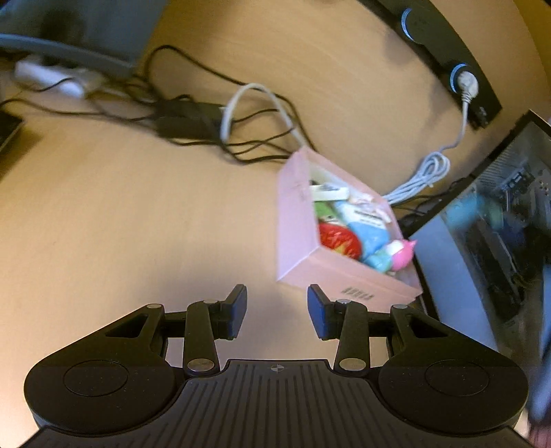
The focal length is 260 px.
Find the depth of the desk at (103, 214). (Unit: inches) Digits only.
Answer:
7.7
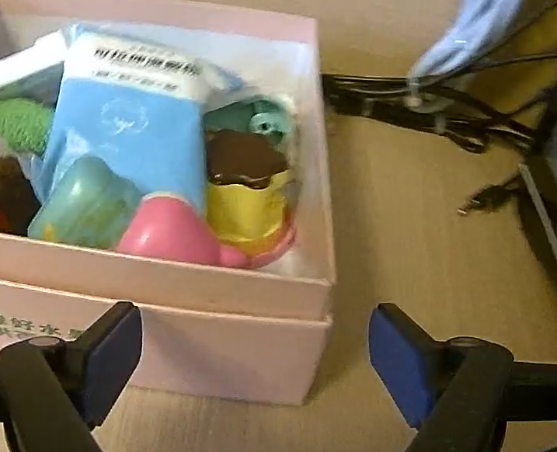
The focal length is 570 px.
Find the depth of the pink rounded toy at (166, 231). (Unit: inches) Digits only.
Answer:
7.3
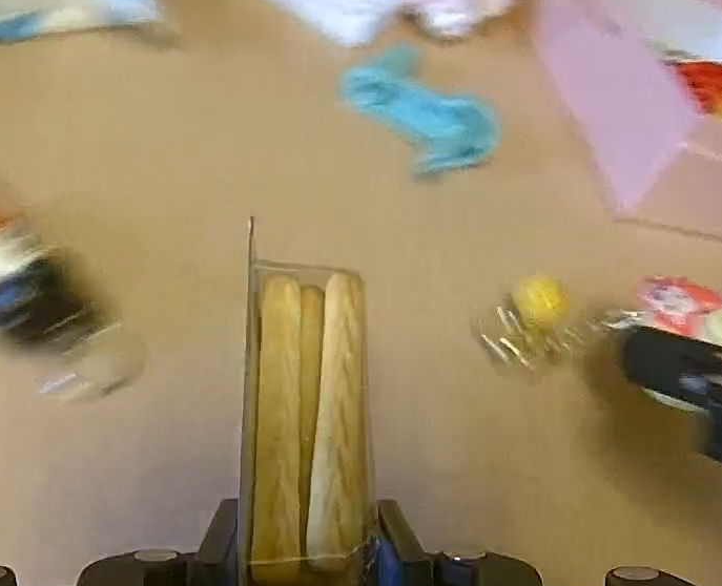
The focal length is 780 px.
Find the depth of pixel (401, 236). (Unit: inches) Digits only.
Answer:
12.0
